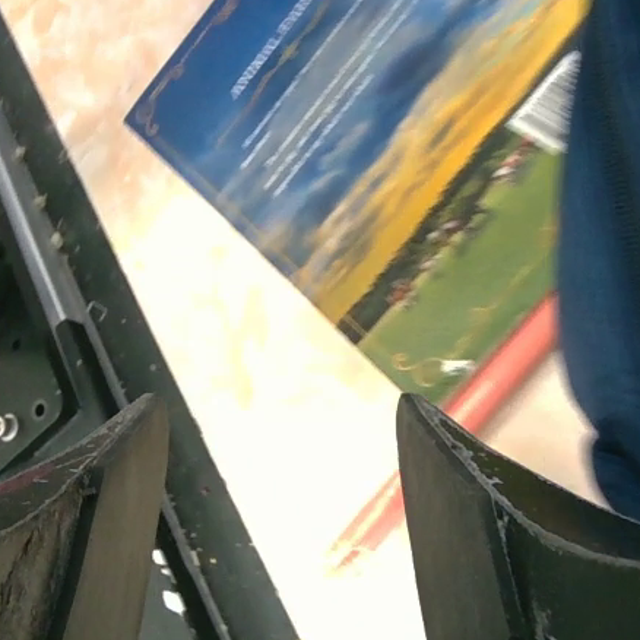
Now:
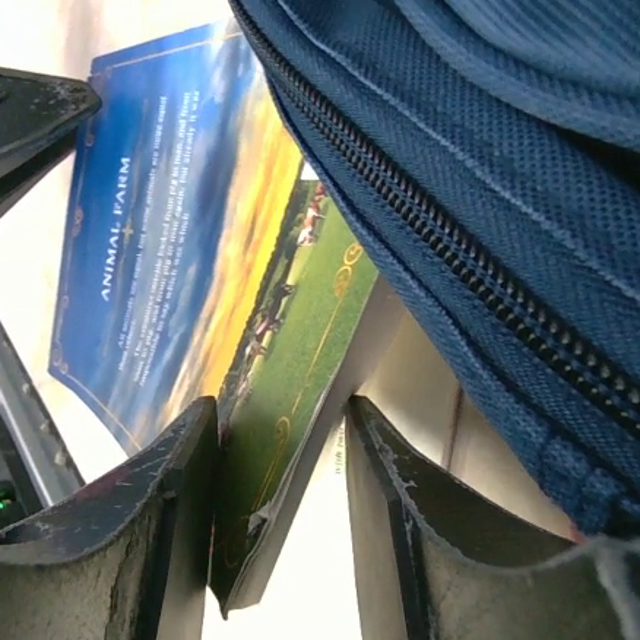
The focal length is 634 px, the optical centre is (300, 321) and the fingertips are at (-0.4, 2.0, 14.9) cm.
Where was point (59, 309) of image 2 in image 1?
[165, 73]
